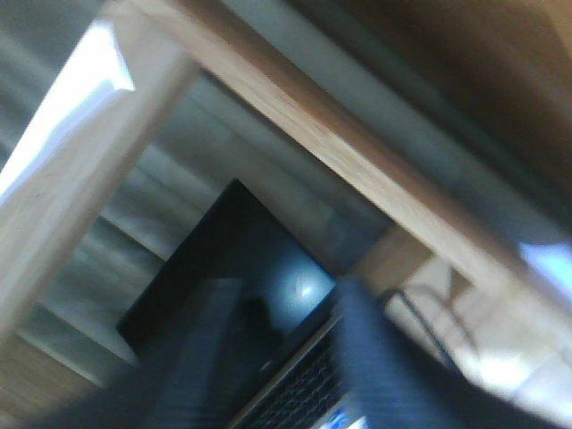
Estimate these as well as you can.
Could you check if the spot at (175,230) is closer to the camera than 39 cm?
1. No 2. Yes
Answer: 1.
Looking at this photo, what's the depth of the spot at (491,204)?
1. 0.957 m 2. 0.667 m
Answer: 2.
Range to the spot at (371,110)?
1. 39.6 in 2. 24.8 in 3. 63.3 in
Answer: 2.
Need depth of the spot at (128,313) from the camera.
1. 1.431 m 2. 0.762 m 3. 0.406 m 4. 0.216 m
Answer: 2.
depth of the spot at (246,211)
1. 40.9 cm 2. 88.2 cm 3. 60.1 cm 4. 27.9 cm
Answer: 3.
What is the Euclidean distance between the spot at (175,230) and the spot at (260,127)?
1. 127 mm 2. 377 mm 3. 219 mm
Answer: 3.
